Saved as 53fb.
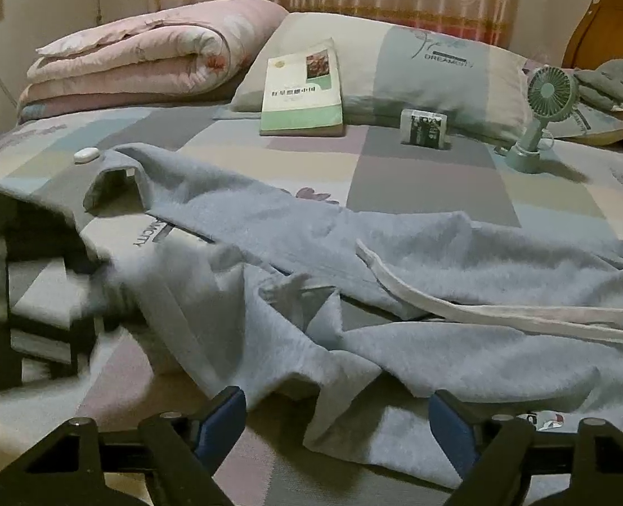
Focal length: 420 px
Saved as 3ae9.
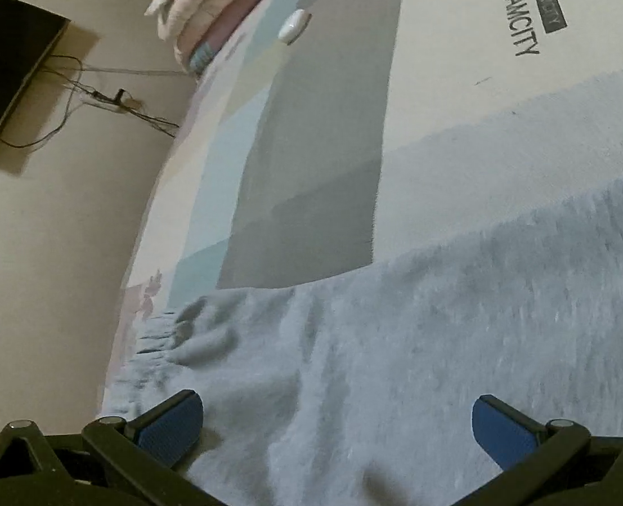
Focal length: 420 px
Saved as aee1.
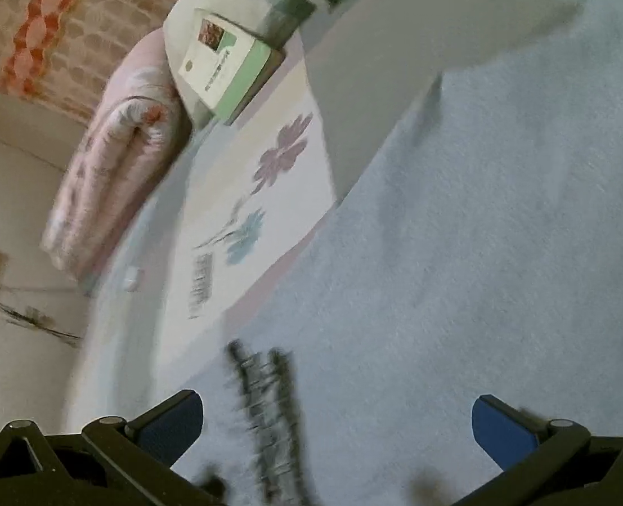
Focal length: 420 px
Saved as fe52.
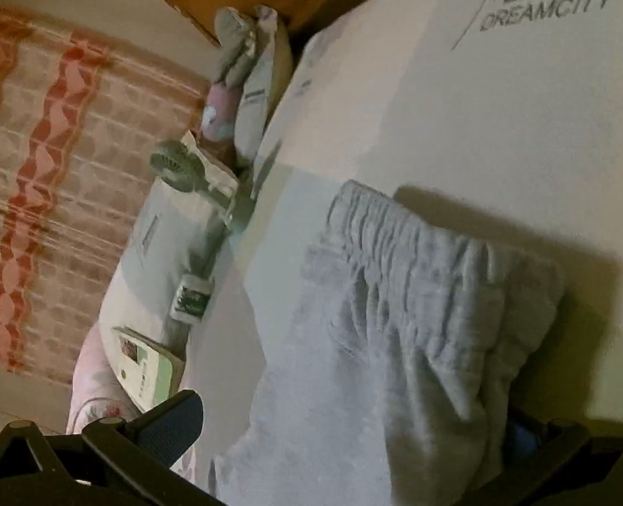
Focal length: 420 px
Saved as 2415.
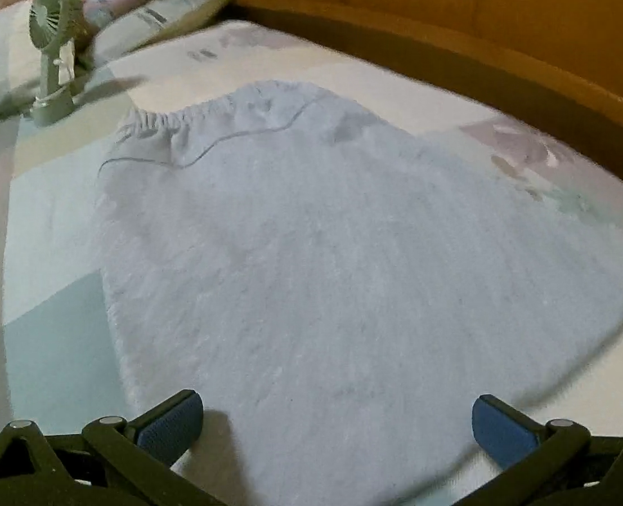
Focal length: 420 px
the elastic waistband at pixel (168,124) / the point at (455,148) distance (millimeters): 245
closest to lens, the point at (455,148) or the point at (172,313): point at (172,313)
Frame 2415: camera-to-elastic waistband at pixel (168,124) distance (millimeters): 326
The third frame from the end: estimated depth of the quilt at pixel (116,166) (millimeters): 1077
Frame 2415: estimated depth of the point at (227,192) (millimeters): 258
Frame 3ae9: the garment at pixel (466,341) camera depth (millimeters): 163
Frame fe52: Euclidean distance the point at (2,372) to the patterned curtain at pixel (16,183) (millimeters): 1441
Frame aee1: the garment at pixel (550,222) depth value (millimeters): 167
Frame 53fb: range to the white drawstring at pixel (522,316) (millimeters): 325
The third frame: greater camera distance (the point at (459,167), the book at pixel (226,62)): book at pixel (226,62)
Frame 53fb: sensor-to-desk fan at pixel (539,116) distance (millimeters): 638
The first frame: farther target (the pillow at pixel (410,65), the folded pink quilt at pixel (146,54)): folded pink quilt
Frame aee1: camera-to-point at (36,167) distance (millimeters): 2294
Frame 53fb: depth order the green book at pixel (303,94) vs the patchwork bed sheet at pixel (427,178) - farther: green book
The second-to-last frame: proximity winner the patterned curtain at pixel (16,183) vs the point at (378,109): point at (378,109)
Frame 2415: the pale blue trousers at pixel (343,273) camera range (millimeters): 207
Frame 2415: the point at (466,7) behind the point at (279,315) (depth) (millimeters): 230
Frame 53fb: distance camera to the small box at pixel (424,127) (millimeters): 732
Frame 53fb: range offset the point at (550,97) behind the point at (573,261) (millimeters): 221
